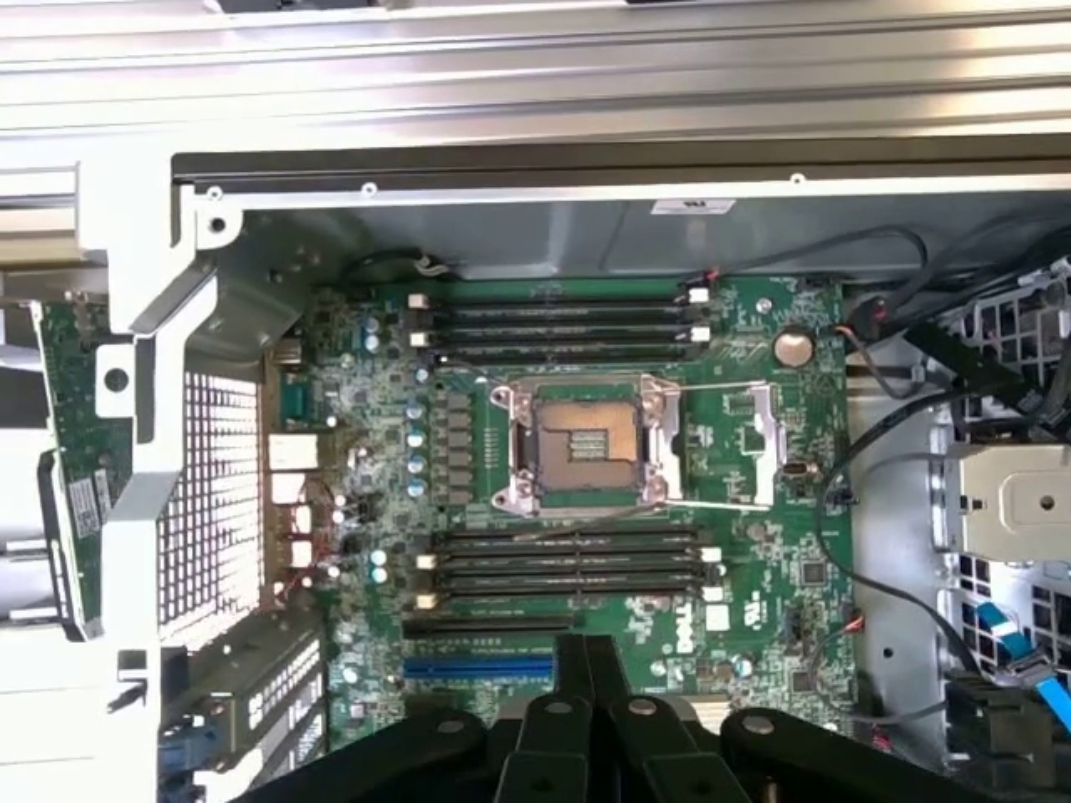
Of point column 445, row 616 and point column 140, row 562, point column 140, row 562 is higher.
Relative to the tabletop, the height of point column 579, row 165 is 16.2 cm.
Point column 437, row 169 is 16.3 cm above the tabletop.
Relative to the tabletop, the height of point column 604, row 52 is 0.0 cm.
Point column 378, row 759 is 28.0 cm above the tabletop.
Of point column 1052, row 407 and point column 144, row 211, point column 144, row 211 is higher.
